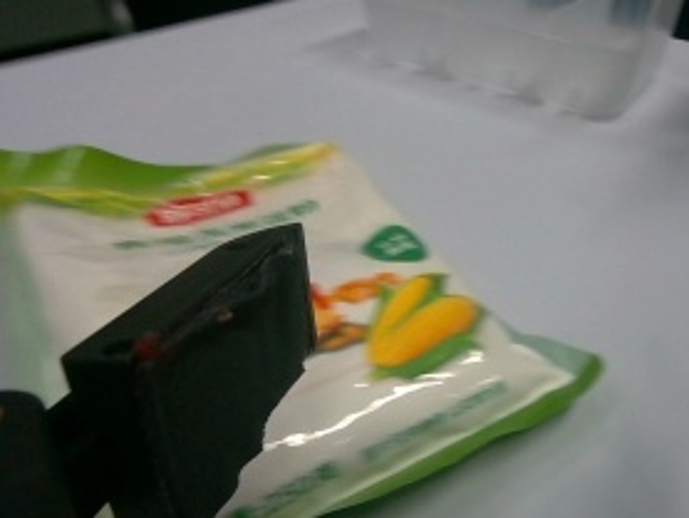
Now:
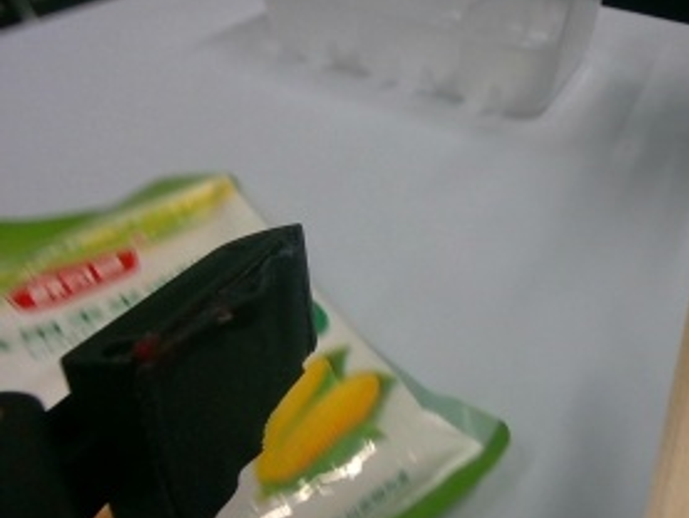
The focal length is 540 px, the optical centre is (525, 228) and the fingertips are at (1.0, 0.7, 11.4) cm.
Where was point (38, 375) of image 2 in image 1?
[171, 265]
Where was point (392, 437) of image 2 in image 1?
[489, 354]
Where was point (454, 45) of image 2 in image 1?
[537, 52]
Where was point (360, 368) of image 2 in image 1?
[458, 292]
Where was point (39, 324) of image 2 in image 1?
[168, 236]
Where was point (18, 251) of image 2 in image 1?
[150, 185]
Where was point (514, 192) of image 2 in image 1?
[593, 177]
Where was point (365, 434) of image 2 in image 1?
[466, 343]
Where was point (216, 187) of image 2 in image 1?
[321, 149]
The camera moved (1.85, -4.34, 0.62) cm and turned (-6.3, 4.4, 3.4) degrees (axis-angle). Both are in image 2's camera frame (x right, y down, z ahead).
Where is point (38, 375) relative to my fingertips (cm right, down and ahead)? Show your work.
Same point in image 1: (171, 265)
Lens distortion: small
With the camera's turn undone = (171, 265) rotated by (6.3, -4.4, -3.4) degrees = (111, 229)
Parallax in y = 229 − 375 = -146 px
Pixels from centre = 229 − 228 = 1 px
Depth = (focal length × move down − pixels from centre × move ahead) / parallax = (540 × (-4.34) − 1 × 0.62) / (-146) = (-2343.6 − 0.62) / (-146) = -2344.22 / (-146) = 16.1 cm
Right of the camera ≈ -14.7 cm
Down from the camera ≈ 4.4 cm
From the fingertips = (right, down, depth) − fingertips = (-14.7, 4.4, 16.1) − (1.0, 0.7, 11.4) = (-15.7, 3.7, 4.7) cm
Between the fingers? no
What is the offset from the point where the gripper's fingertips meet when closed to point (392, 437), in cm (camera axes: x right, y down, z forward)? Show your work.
Same point in image 1: (489, 354)
Lens distortion: small
With the camera's turn undone = (489, 354) rotated by (6.3, -4.4, -3.4) degrees = (454, 297)
Parallax in y = 297 − 437 = -140 px
Pixels from centre = 297 − 228 = 69 px
Depth = (focal length × move down − pixels from centre × move ahead) / parallax = (540 × (-4.34) − 69 × 0.62) / (-140) = (-2343.6 − 42.78) / (-140) = -2386.38 / (-140) = 17.0 cm
Right of the camera = (x − centre x) × depth / focal length = (392 − 525) × 17.0 / 540 = -4.2 cm
Down from the camera = (y − centre y) × depth / focal length = (437 − 228) × 17.0 / 540 = 6.6 cm
From the fingertips = (right, down, depth) − fingertips = (-4.2, 6.6, 17.0) − (1.0, 0.7, 11.4) = (-5.2, 5.9, 5.6) cm
Between the fingers? no
